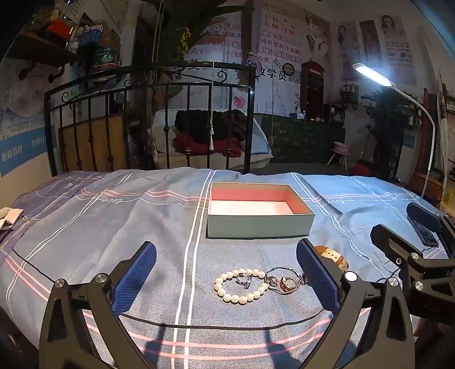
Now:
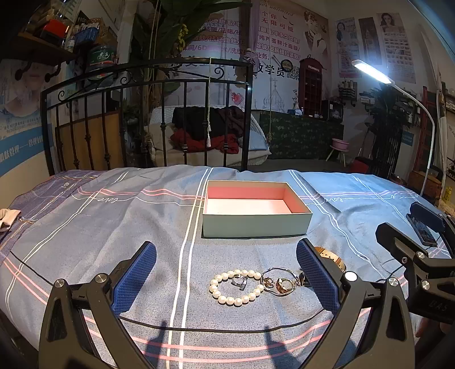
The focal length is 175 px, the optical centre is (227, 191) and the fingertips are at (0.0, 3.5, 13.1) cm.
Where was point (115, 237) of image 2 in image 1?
[119, 237]
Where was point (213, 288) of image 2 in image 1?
[218, 287]
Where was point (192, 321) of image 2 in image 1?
[198, 318]
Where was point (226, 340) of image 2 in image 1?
[231, 337]
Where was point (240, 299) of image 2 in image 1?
[244, 297]
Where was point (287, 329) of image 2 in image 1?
[291, 326]
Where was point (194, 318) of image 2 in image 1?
[199, 316]
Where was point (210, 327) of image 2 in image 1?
[215, 324]
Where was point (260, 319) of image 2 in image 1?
[265, 316]
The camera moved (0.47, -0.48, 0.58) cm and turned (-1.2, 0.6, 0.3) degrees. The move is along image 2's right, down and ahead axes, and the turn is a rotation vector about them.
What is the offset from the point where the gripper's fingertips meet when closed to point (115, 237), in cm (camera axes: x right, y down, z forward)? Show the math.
Match in image 1: (119, 237)
Lens distortion: too large to triangulate
Depth by eye: about 25.9 cm
Right of the camera: about -20.0 cm
Down from the camera: about 8.3 cm
Offset = (right, down, depth) - fingertips = (-20.0, 8.3, 25.9) - (0.0, 3.5, 13.1) = (-20.0, 4.8, 12.8) cm
Between the fingers? no
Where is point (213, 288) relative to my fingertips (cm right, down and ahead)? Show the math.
Match in image 1: (218, 287)
Lens distortion: too large to triangulate
Depth by eye: about 19.0 cm
Right of the camera: about -1.6 cm
Down from the camera: about 11.9 cm
Offset = (right, down, depth) - fingertips = (-1.6, 11.9, 19.0) - (0.0, 3.5, 13.1) = (-1.6, 8.4, 5.9) cm
Between the fingers? no
